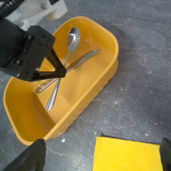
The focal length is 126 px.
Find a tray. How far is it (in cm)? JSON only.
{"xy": [112, 36], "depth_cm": 24.1}
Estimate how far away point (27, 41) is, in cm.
15.6
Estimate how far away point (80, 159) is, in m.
0.239
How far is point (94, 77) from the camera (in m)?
0.291
